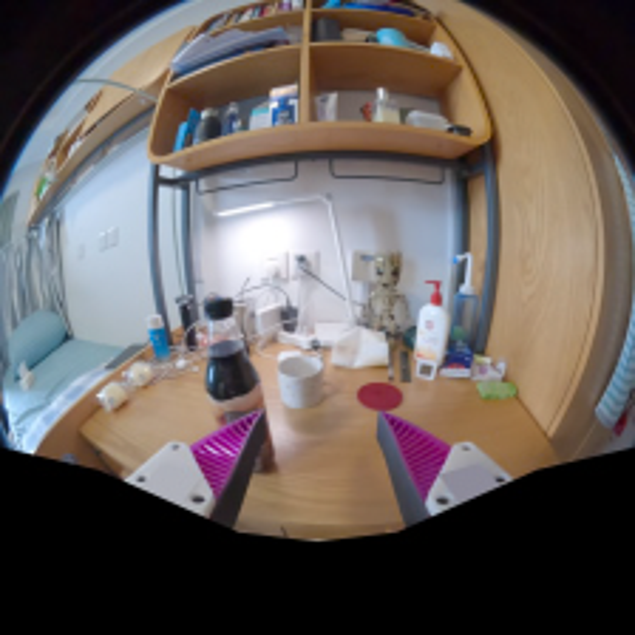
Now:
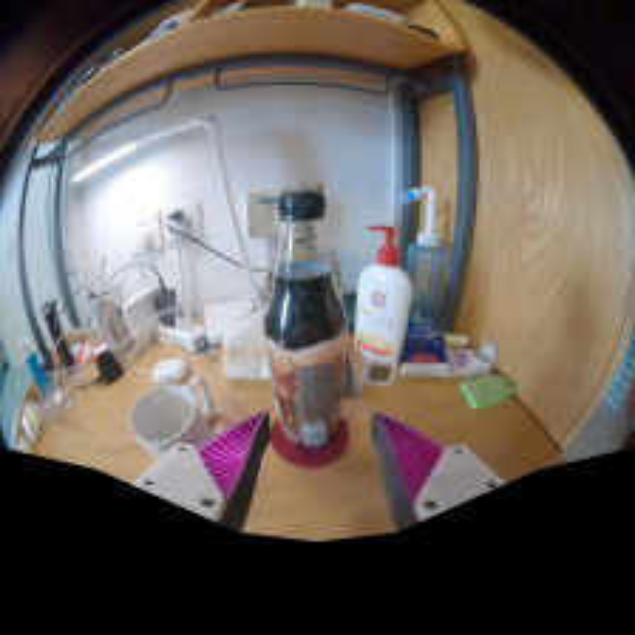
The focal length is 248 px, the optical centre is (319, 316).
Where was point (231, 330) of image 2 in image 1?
[339, 335]
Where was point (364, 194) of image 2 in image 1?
[430, 254]
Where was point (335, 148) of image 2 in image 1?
[411, 220]
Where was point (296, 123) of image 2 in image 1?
[383, 200]
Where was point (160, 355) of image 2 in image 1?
[281, 348]
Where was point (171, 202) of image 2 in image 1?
[296, 248]
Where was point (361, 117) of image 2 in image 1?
[428, 195]
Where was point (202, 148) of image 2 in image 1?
[320, 215]
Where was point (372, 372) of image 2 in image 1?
[421, 369]
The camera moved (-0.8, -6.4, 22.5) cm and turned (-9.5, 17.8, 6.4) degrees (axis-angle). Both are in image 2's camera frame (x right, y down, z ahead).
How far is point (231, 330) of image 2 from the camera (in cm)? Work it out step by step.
In image 1: (339, 335)
Lens distortion: small
With the camera's turn undone = (339, 335) rotated by (9.5, -17.8, -6.4) degrees = (261, 296)
Shift in y = 296 - 330 = -34 px
Pixels from centre = 296 - 316 = -20 px
Depth = (focal length * move down - pixels from centre * move ahead) / shift = (248 * (-6.4) - (-20) * 22.5) / (-34) = (-1587.2 - (-450)) / (-34) = -1137.2 / (-34) = 33.4 cm
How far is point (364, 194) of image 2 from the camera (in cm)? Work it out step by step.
In image 1: (430, 254)
Lens distortion: too large to triangulate
Depth by eye: about 48.7 cm
